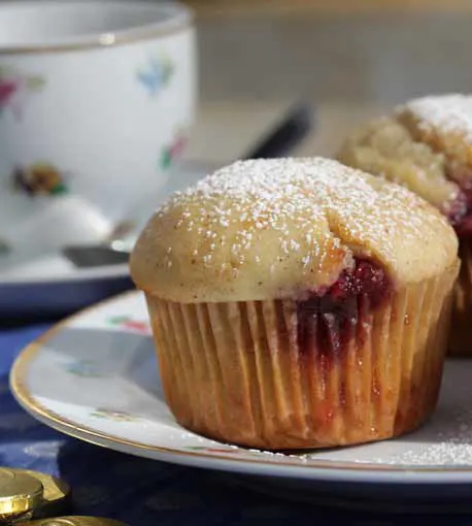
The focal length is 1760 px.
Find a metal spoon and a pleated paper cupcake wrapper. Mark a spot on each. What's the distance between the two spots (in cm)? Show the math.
Metal spoon: at (262, 150), depth: about 56.5 cm
Pleated paper cupcake wrapper: at (305, 383), depth: about 37.5 cm
Offset in the image plane: about 6.2 cm
Depth offset = 56.5 - 37.5 = 19.0 cm
Total distance = sqrt(offset in the image plane^2 + depth offset^2) = sqrt(6.2^2 + 19.0^2) = 20.0 cm
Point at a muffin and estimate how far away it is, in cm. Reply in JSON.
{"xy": [298, 303], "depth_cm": 36.5}
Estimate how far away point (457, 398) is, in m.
0.397
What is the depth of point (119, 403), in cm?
39.0
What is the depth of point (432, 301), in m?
0.381
